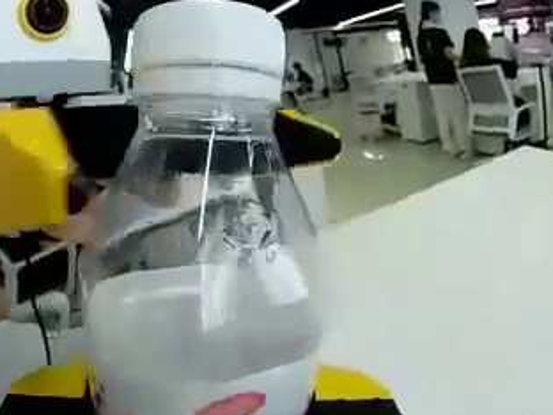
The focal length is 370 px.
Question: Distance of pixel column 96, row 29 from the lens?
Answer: 0.156 m

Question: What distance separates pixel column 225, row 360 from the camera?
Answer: 0.064 m

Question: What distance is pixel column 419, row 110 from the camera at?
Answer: 3.954 m

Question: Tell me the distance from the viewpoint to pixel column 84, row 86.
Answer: 0.158 m

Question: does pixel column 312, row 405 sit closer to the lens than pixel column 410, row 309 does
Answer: Yes

